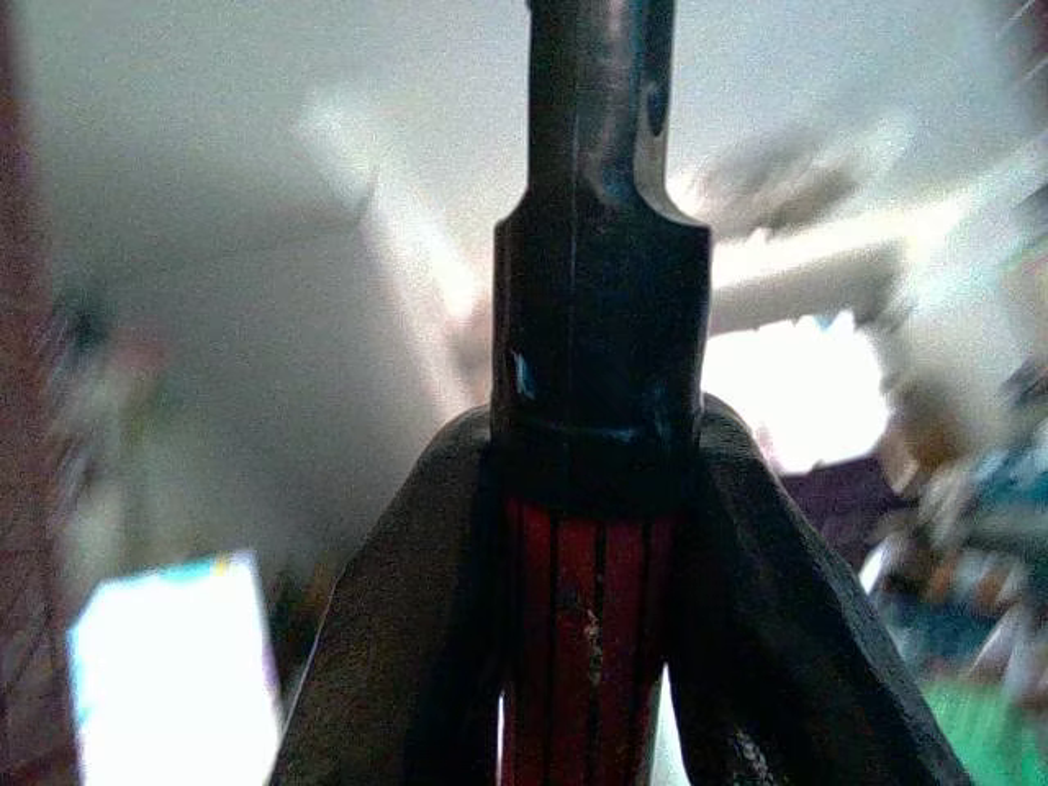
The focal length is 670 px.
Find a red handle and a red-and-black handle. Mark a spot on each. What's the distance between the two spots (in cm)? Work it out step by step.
Red handle: at (587, 659), depth ≈ 7.2 cm
Red-and-black handle: at (601, 269), depth ≈ 6.1 cm
Difference across the image ≈ 4.0 cm
Depth difference = 7.2 - 6.1 = 1.1 cm
Straight-line distance = √(difference across the image² + depth difference²) = √(4.0² + 1.1²) = 4.1 cm
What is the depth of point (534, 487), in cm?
6.9
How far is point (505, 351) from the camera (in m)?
0.069
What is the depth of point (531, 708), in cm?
7.7
